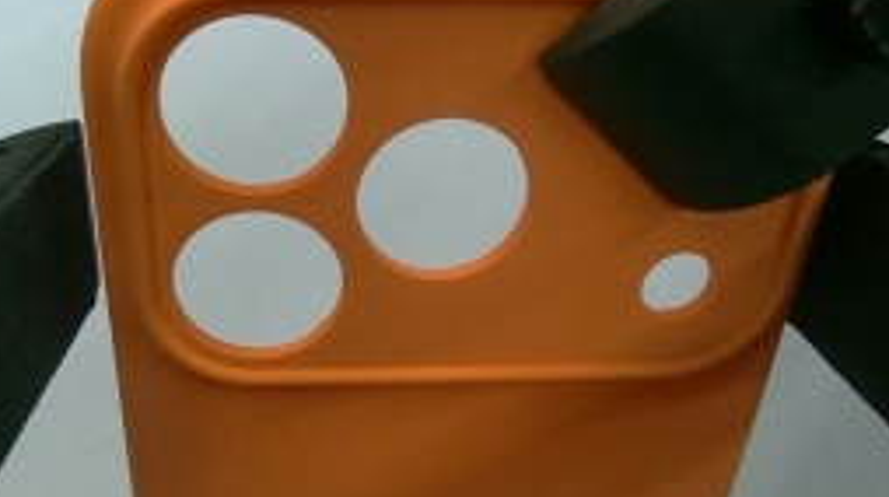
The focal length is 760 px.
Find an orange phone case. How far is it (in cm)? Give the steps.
Location: (502, 418)
Opposite edges: (103, 238), (806, 238)
Size in the image = 806 - 103 = 703 px
Physical size ≈ 7.0 cm
Distance = focal length * physical size / size in the image = 760 * 7.0 / 703 = 7.6 cm
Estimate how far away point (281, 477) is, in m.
0.088
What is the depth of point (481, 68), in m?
0.068
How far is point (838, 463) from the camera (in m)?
0.197
